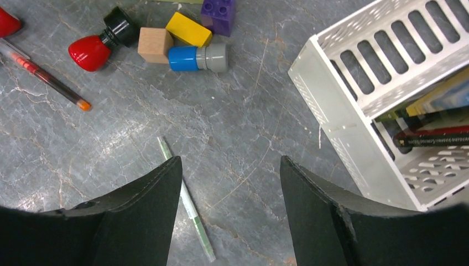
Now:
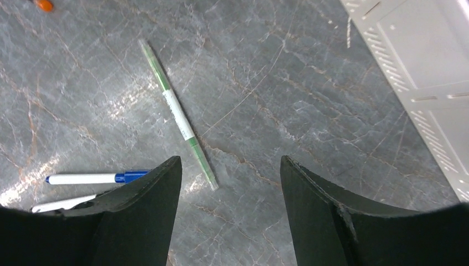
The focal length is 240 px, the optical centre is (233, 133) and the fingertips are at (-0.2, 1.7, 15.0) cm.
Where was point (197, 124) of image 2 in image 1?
[200, 204]
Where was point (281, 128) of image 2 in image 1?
[267, 210]
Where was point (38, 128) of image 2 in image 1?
[66, 203]
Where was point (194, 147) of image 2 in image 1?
[197, 225]
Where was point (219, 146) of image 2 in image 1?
[217, 223]
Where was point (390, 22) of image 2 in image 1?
[346, 141]
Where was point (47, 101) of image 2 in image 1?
[76, 180]
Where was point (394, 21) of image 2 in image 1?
[348, 142]
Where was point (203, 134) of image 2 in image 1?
[204, 213]
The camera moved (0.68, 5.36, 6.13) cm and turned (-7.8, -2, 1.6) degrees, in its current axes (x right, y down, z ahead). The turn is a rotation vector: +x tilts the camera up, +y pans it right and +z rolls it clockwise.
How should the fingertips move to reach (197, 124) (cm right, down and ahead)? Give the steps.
Match in image 1: (200, 204)
Lens distortion: small
Corrected for the turn = (200, 204) rotated by (7.8, 2, -1.6) degrees = (211, 170)
Parallax in y = 170 − 124 = 46 px
Pixels from centre = 170 − 133 = 37 px
Depth = (focal length × move down − pixels from centre × move ahead) ÷ parallax = (240 × 5.36 − 37 × 6.13) ÷ 46 = (1286.4 − 226.81) ÷ 46 = 1059.59 ÷ 46 = 23.0 cm
Right of the camera = (x − centre x) × depth ÷ focal length = (197 − 233) × 23.0 ÷ 240 = -3.5 cm
Down from the camera = (y − centre y) × depth ÷ focal length = (124 − 133) × 23.0 ÷ 240 = -0.9 cm
From the fingertips = (right, down, depth) − fingertips = (-3.5, -0.9, 23.0) − (-0.2, 1.7, 15.0) = (-3.3, -2.6, 8.0) cm
Would the fingertips close on that exact spot? no
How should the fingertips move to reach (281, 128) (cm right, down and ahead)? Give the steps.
Match in image 1: (267, 210)
Lens distortion: small
Corrected for the turn = (267, 210) rotated by (7.8, 2, -1.6) degrees = (276, 175)
Parallax in y = 175 − 128 = 47 px
Pixels from centre = 175 − 133 = 42 px
Depth = (focal length × move down − pixels from centre × move ahead) ÷ parallax = (240 × 5.36 − 42 × 6.13) ÷ 47 = (1286.4 − 257.46) ÷ 47 = 1028.94 ÷ 47 = 21.9 cm
Right of the camera = (x − centre x) × depth ÷ focal length = (281 − 233) × 21.9 ÷ 240 = 4.4 cm
Down from the camera = (y − centre y) × depth ÷ focal length = (128 − 133) × 21.9 ÷ 240 = -0.5 cm
From the fingertips = (right, down, depth) − fingertips = (4.4, -0.5, 21.9) − (-0.2, 1.7, 15.0) = (4.6, -2.2, 6.9) cm
Would the fingertips close on that exact spot? no
